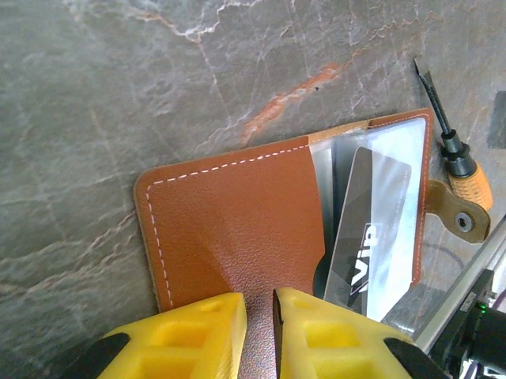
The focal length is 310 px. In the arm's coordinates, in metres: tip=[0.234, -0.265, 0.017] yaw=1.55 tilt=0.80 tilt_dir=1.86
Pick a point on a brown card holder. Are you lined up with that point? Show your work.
Brown card holder: pixel (231, 221)
Spot straight below the gripper: (249, 303)
Offset right in the image ~ -0.005 m
Offset up in the image ~ 0.027 m
Image right, in the arm's axes = (cos(yaw), sin(yaw)) = (cos(1.55), sin(1.55)) = (0.021, 1.000)
Image up, in the arm's axes = (-sin(yaw), cos(yaw)) = (-1.000, 0.021)
Move = offset right * image right + offset up * image up = -0.005 * (0.021, 1.000) + 0.027 * (-1.000, 0.021) = (-0.027, -0.004) m
New position = tip + move = (0.234, -0.265) + (-0.027, -0.004) = (0.207, -0.269) m
Distance to move = sqrt((-0.027)**2 + (-0.004)**2) = 0.027 m
Lined up (within 0.02 m)? 0.027 >= 0.02, so no
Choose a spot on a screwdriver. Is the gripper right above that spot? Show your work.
Screwdriver: pixel (468, 179)
Spot straight below the gripper: (249, 303)
Offset right in the image ~ 0.201 m
Offset up in the image ~ 0.009 m
Image right, in the arm's axes = (cos(yaw), sin(yaw)) = (cos(1.55), sin(1.55)) = (0.021, 1.000)
Image up, in the arm's axes = (-sin(yaw), cos(yaw)) = (-1.000, 0.021)
Move = offset right * image right + offset up * image up = 0.201 * (0.021, 1.000) + 0.009 * (-1.000, 0.021) = (-0.005, 0.201) m
New position = tip + move = (0.234, -0.265) + (-0.005, 0.201) = (0.229, -0.064) m
Distance to move = sqrt((-0.005)**2 + 0.201**2) = 0.201 m
Lined up (within 0.02 m)? 0.201 >= 0.02, so no
